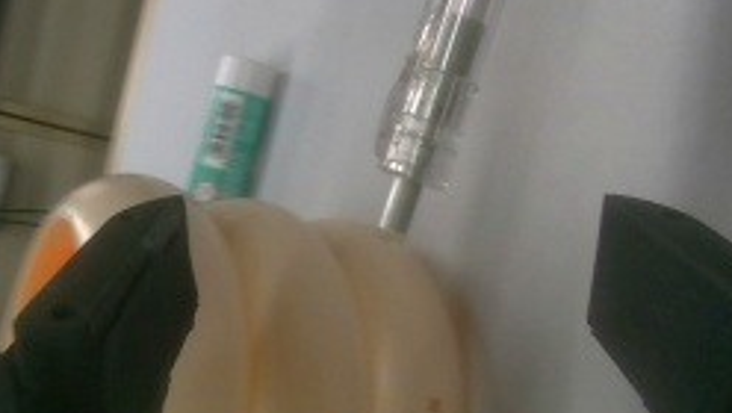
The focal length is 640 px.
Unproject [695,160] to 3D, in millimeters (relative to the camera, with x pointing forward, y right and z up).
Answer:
(139, 70, 10)

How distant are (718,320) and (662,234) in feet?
0.049

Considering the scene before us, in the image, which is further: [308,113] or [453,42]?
[308,113]

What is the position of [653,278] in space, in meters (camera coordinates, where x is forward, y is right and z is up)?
(0.085, 0.037, -0.009)

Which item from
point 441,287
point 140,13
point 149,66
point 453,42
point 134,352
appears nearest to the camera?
point 134,352

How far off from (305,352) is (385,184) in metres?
0.091

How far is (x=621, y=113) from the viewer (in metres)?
0.154

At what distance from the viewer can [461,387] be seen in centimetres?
16.2

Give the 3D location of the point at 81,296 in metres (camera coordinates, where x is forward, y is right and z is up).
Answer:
(0.068, -0.031, -0.010)

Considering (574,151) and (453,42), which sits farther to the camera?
(574,151)

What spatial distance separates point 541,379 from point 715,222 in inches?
2.13

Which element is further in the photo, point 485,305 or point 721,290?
point 485,305

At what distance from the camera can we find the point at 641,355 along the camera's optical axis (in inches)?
3.49

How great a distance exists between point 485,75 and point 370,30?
0.065 m

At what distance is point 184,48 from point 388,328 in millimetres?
287

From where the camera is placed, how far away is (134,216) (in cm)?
9.0

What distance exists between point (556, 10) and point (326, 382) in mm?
115

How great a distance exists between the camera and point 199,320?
0.120 meters

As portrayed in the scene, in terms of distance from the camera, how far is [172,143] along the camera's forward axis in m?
0.373

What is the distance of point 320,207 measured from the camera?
0.244 metres

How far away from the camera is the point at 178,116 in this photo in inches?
14.79

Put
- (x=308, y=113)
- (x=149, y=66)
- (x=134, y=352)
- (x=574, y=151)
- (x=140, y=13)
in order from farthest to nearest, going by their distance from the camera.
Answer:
1. (x=140, y=13)
2. (x=149, y=66)
3. (x=308, y=113)
4. (x=574, y=151)
5. (x=134, y=352)

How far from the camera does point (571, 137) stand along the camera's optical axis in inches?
6.46
